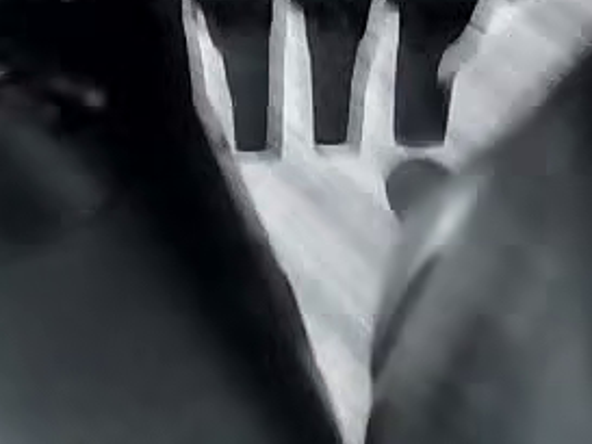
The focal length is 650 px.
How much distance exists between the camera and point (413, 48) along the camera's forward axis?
0.367 feet

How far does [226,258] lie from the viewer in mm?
68

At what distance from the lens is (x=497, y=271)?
0.408 ft

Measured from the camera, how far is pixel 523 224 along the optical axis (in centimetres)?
12.5

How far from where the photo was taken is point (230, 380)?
72 mm

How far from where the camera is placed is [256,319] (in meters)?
0.073

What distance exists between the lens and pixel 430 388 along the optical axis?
12.1 cm

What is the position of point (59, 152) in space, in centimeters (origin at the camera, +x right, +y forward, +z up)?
(-1.9, 5.2, 0.6)

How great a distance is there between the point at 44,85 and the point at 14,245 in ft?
0.045

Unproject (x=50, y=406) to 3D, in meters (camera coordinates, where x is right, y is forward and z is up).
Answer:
(-0.024, 0.064, -0.018)

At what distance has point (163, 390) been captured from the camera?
0.067 metres

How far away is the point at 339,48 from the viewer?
0.415ft

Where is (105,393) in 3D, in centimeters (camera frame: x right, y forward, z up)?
(-1.9, 6.5, -1.7)
